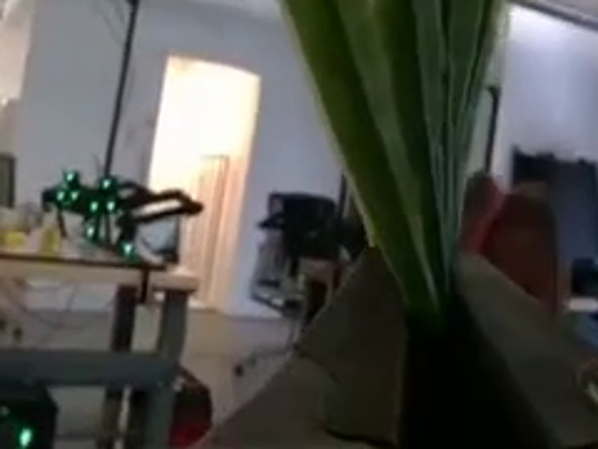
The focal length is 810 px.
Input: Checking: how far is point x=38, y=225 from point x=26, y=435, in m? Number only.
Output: 0.89
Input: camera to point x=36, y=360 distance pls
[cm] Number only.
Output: 269
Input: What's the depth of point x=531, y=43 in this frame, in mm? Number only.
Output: 4348
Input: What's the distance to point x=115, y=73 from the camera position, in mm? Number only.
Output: 3755
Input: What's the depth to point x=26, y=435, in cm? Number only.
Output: 252
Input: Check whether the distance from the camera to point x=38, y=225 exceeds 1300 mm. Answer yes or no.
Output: yes
